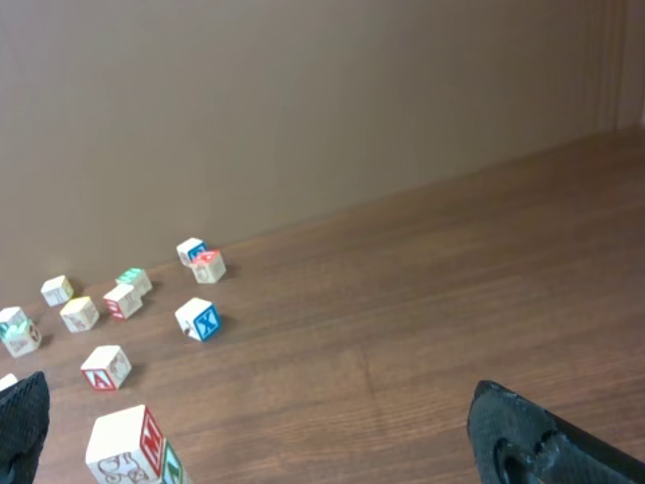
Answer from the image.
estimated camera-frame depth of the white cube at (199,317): 44 cm
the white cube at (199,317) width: 4 cm
